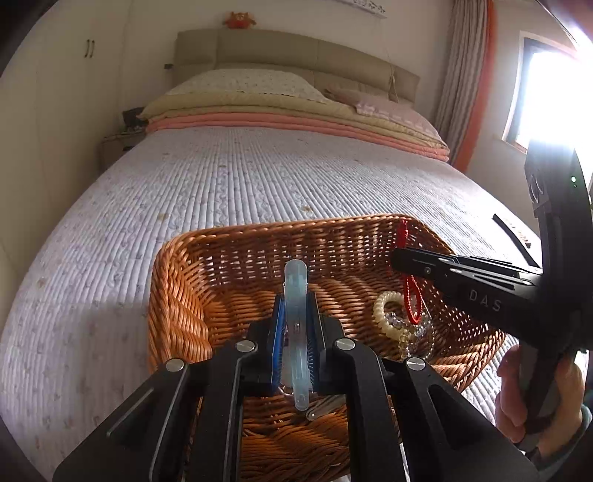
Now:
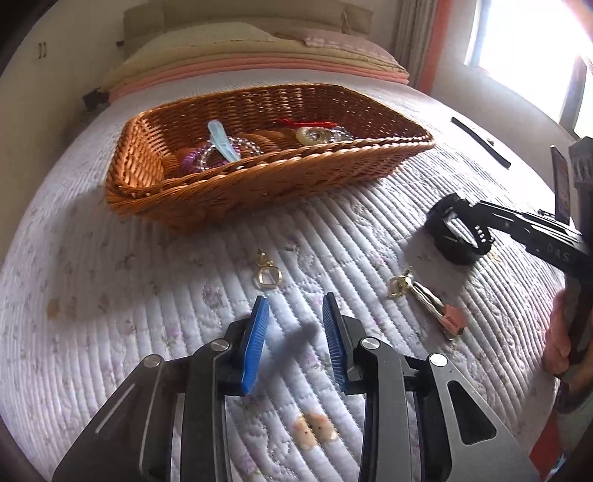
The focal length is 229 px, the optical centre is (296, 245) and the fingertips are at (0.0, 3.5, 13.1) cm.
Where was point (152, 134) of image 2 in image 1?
[193, 271]
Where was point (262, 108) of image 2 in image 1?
[333, 250]
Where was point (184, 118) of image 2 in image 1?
[235, 252]
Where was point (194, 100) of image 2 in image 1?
[253, 234]
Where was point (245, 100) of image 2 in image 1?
[316, 239]
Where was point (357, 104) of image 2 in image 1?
[432, 249]
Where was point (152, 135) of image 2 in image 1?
[193, 273]
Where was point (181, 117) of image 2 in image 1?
[232, 251]
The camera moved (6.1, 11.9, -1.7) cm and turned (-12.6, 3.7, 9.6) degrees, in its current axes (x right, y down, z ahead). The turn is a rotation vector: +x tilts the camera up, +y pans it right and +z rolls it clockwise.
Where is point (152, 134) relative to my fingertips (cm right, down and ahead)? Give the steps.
Match in image 1: (193, 271)
Lens distortion: too large to triangulate
Estimated depth ≈ 19.1 cm
Right of the camera ≈ -15.6 cm
Down from the camera ≈ -12.1 cm
From the fingertips = (right, down, depth) - fingertips = (-15.6, -12.1, 19.1) - (0.0, 3.5, 13.1) = (-15.6, -15.6, 6.0) cm
Between the fingers? no
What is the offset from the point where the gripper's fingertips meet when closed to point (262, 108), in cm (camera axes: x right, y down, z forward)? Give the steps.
Match in image 1: (333, 250)
Lens distortion: too large to triangulate
Estimated depth ≈ 24.3 cm
Right of the camera ≈ -4.2 cm
Down from the camera ≈ -16.9 cm
From the fingertips = (right, down, depth) - fingertips = (-4.2, -16.9, 24.3) - (0.0, 3.5, 13.1) = (-4.2, -20.4, 11.2) cm
Between the fingers? no
